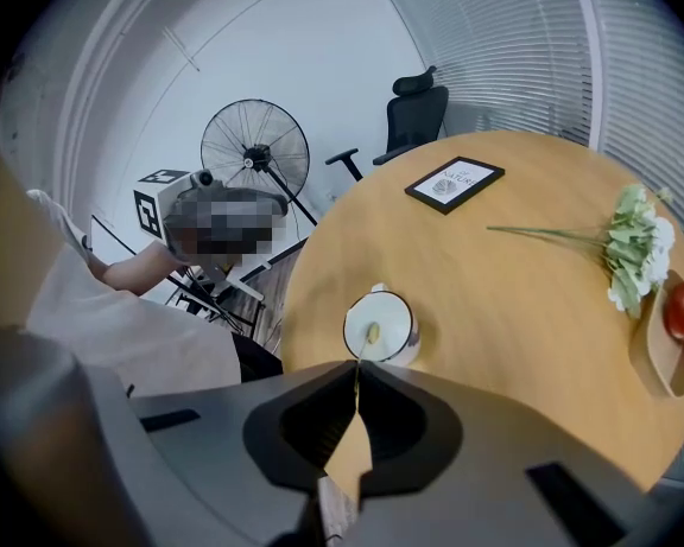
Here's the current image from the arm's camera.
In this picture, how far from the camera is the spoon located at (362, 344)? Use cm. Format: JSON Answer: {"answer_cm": 16.9}
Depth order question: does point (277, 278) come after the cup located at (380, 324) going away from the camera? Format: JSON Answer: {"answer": true}
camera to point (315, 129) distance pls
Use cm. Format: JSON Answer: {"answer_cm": 117.6}
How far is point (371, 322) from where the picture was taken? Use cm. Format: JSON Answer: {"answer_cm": 17.9}
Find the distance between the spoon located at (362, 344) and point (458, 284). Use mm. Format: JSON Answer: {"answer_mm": 175}
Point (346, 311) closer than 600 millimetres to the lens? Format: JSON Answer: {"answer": true}
